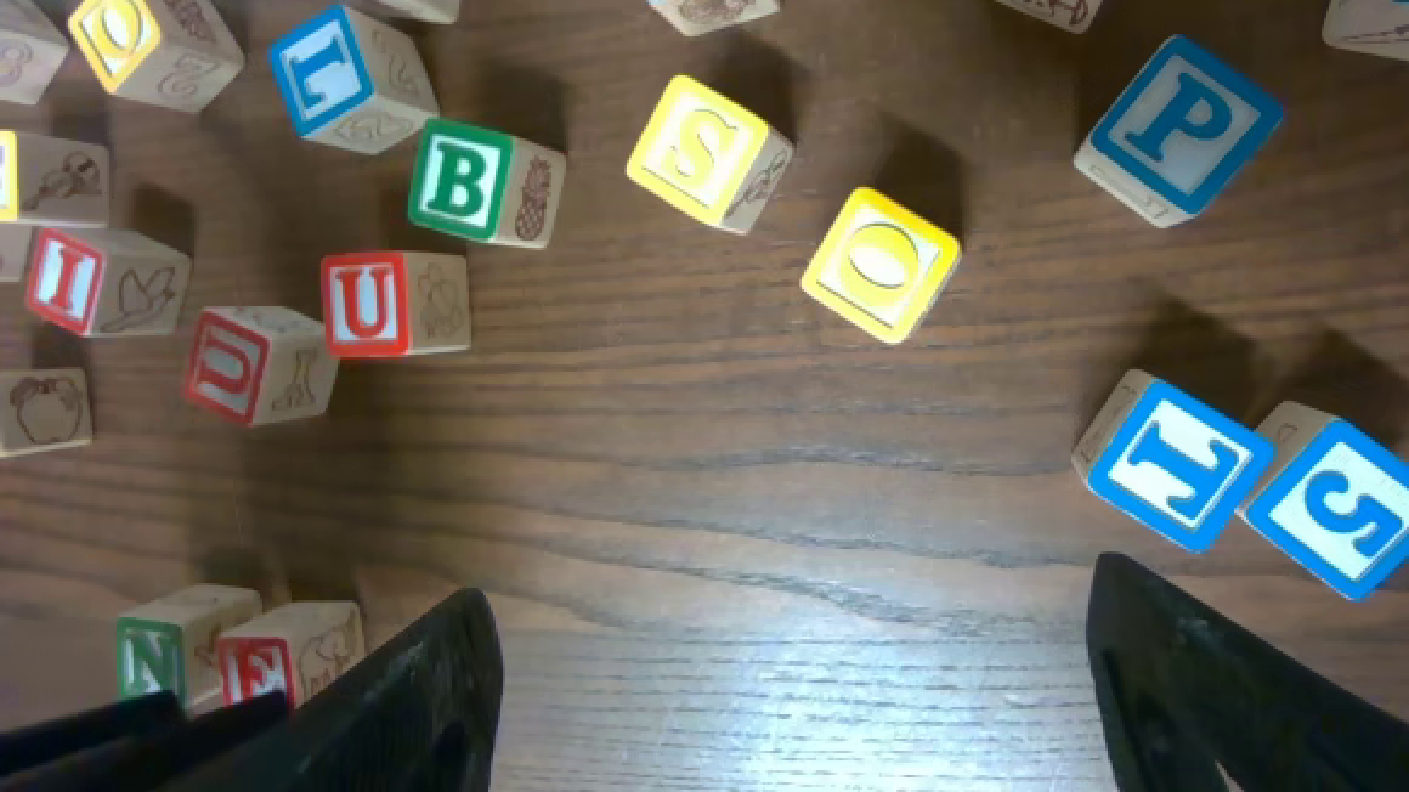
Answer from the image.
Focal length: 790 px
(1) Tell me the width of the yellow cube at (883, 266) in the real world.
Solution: Around 3.0 centimetres across.
